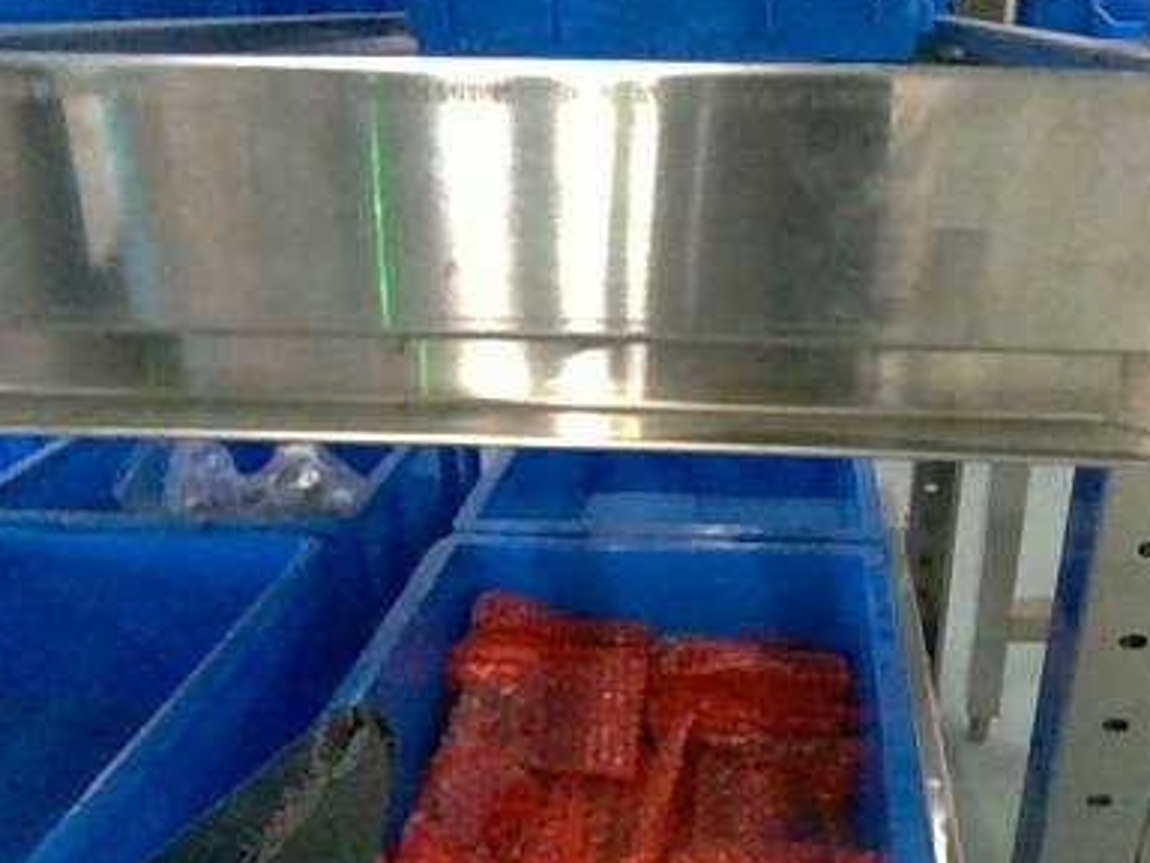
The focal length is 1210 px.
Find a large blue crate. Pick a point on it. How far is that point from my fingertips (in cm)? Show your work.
Where the fingertips would meet: at (867, 755), depth ~ 10.1 cm
Large blue crate: at (543, 489), depth ~ 111.8 cm
Forward = object depth - fingertip depth = 111.8 - 10.1 = 101.7 cm
Right of the fingertips ~ -20.9 cm
Down from the fingertips ~ -1.6 cm
Total distance = sqrt(forward**2 + right**2 + down**2) = sqrt(101.7**2 + (-20.9)**2 + (-1.6)**2) = 103.8 cm
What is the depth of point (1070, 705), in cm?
56.1
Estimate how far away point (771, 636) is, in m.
0.945
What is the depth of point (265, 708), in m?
0.855
